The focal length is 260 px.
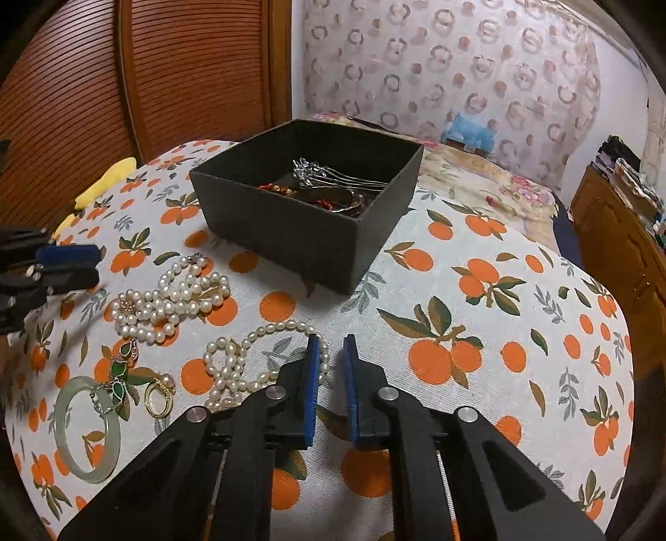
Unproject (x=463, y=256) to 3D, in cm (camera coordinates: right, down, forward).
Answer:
(10.0, -1.9, 17.7)

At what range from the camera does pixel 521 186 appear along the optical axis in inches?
35.82

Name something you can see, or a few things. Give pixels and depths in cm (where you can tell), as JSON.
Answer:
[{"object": "black box", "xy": [300, 246], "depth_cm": 13.9}, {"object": "gold ring", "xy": [158, 398]}, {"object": "pale jade bangle", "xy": [88, 429]}, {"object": "green-stone chain", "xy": [119, 375]}, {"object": "slatted wooden door", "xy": [128, 81]}]

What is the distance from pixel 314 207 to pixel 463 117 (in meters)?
1.997

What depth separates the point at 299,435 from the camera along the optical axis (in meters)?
0.065

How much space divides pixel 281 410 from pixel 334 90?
228.3 centimetres

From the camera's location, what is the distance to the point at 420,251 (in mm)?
178

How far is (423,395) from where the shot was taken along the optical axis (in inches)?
4.50

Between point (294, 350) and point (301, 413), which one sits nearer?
point (301, 413)

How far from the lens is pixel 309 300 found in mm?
151

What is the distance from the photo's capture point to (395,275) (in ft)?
0.537

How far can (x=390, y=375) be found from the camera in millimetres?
122

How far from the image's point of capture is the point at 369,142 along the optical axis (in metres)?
0.196

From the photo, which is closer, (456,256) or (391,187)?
(391,187)

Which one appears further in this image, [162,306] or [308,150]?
[308,150]

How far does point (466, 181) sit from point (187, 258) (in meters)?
1.044

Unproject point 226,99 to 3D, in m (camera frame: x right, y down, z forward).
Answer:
(-0.457, -0.785, 0.838)

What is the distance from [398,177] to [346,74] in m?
2.118
